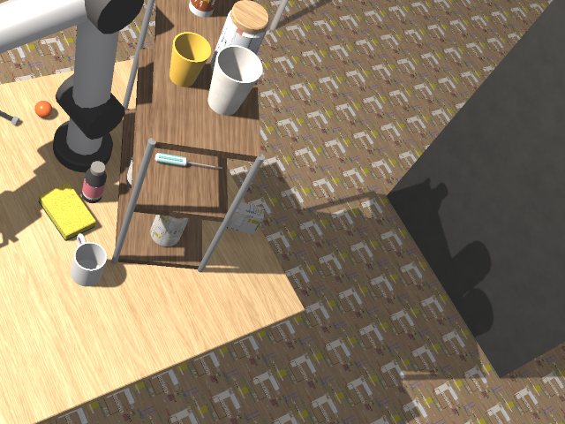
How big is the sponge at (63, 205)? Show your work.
Actual size ≈ 11.9 cm
Opposite edges: (52, 189), (81, 232)
Apparent size = √((81 - 52)² + (232 - 189)²) = 52 px
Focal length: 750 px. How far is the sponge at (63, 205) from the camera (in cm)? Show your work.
Distance from the camera = focal length · actual size / apparent size = 750 · 11.9 / 52 = 171.6 cm
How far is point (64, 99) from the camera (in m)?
1.584
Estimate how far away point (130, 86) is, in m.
1.755
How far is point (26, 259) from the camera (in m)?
1.581
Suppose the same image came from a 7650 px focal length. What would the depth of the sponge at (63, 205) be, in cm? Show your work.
Distance from the camera = focal length · actual size / apparent size = 7650 · 11.9 / 52 = 1750.7 cm
